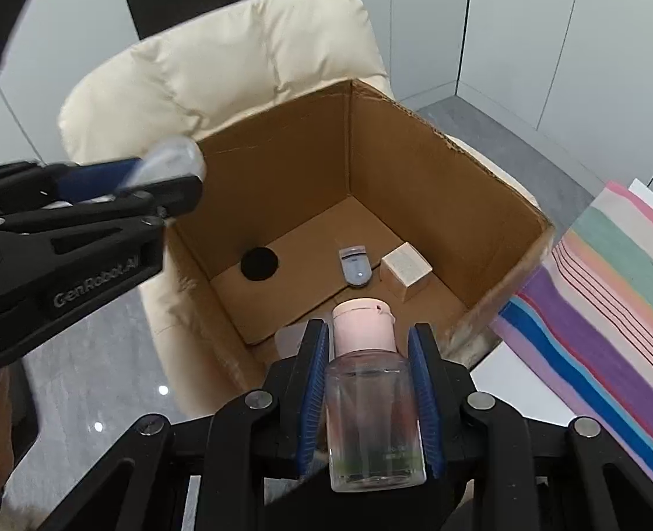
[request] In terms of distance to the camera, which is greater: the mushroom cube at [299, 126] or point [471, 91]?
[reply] Not in frame
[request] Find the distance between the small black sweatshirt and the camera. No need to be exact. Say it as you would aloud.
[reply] No small black sweatshirt in view
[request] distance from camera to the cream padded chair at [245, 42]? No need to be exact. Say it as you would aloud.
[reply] Forty-five centimetres
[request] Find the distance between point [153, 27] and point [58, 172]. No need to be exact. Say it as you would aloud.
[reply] Seventy-six centimetres
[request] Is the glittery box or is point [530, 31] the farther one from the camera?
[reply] Can't see any glittery box
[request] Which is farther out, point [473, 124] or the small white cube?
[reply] Point [473, 124]
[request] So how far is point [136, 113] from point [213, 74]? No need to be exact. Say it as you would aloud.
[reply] Thirteen centimetres
